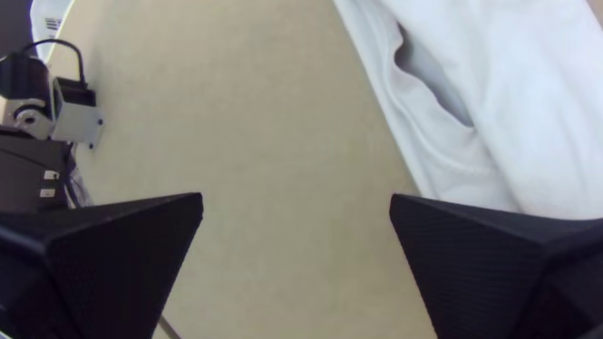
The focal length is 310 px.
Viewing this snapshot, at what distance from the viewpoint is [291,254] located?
222 millimetres

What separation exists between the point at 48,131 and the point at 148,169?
0.159 metres

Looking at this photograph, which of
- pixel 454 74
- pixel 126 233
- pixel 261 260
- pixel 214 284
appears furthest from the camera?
pixel 214 284

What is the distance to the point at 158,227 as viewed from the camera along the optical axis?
80 millimetres

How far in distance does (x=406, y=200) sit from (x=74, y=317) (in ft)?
0.329

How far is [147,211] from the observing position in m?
0.075

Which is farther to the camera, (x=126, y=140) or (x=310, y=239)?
(x=126, y=140)

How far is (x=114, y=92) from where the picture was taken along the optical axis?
31.7 centimetres

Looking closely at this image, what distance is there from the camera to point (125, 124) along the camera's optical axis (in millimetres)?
306

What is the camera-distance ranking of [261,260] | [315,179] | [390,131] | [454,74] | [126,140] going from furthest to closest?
[126,140] > [261,260] > [315,179] > [390,131] > [454,74]

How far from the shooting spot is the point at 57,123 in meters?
0.290

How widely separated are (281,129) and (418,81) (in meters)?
0.100

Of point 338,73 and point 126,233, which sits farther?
point 338,73

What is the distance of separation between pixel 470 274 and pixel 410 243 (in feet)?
0.113

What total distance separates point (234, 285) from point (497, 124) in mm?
227

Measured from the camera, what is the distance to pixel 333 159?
8.08 inches

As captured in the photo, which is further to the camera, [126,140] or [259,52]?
[126,140]

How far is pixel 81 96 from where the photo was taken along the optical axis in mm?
320

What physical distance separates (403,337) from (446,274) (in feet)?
0.482

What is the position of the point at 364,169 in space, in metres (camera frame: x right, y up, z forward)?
(0.040, 0.000, 0.196)

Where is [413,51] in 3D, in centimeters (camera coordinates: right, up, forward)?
(7.1, 7.3, 17.8)

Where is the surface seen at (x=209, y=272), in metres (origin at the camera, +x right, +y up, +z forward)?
(-0.081, -0.093, 0.258)

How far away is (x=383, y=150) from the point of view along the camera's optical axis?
19.1cm
